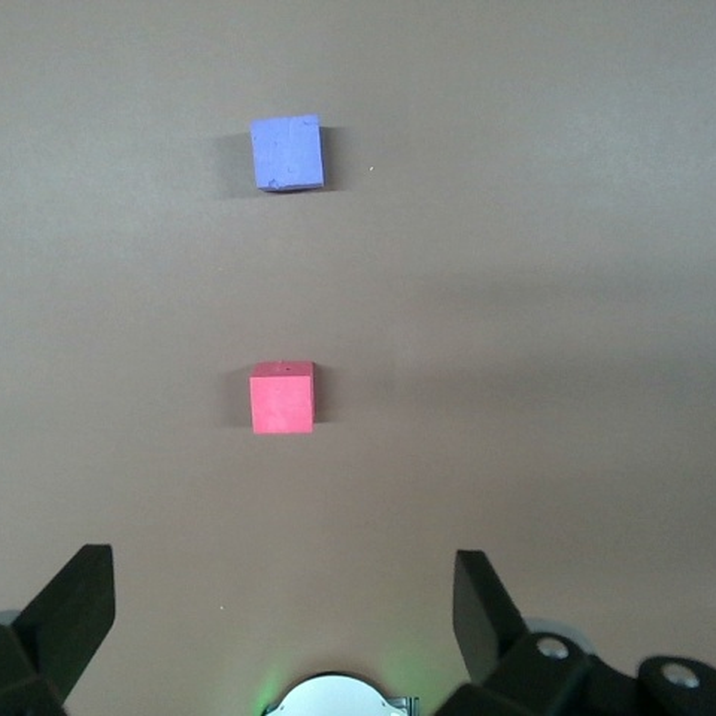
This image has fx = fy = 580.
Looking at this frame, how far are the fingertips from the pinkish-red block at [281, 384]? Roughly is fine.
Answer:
My estimate: 0.41 meters.
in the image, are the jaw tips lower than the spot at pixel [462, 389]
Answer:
Yes.
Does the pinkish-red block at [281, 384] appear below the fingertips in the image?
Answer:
No.
